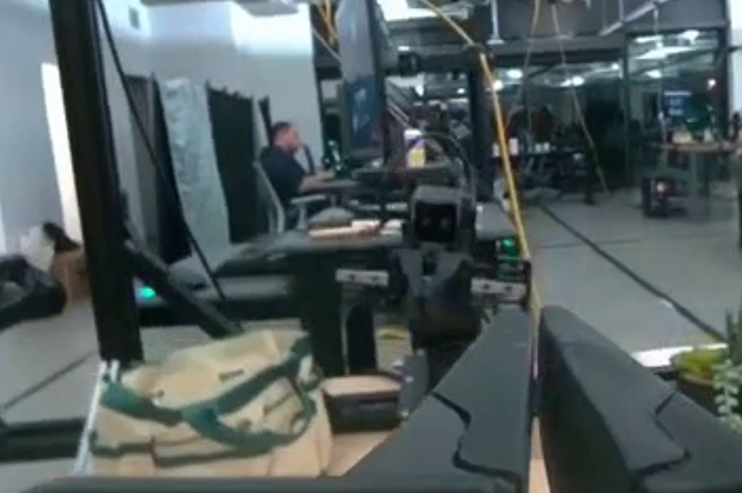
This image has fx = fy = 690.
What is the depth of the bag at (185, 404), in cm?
55.4
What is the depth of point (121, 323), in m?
0.747
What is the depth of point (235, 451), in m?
0.539
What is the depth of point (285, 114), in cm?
614.9
